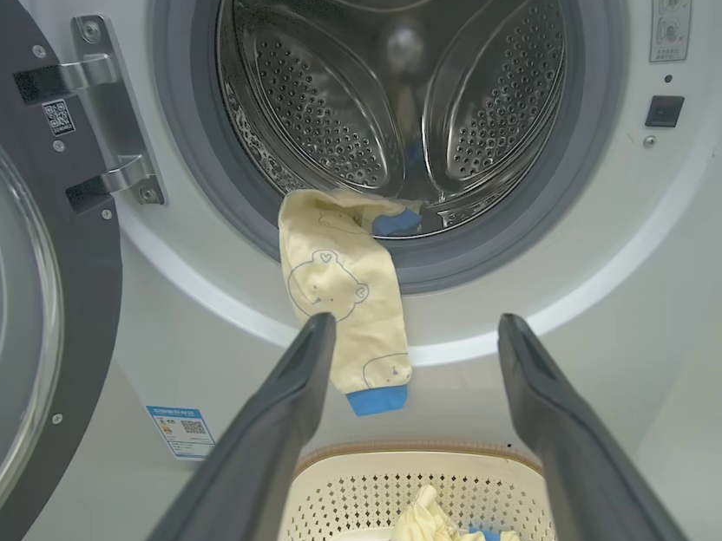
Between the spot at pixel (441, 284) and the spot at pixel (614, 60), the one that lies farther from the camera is the spot at pixel (441, 284).
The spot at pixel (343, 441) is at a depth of 51.3 centimetres.
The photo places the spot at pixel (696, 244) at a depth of 30.5 centimetres.
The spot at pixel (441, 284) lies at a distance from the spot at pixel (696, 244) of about 21.0 centimetres.
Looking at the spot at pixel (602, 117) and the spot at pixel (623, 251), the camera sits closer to the spot at pixel (602, 117).
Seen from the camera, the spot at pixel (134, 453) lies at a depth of 64.0 centimetres.
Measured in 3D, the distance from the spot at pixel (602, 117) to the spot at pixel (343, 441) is 43.2 centimetres.
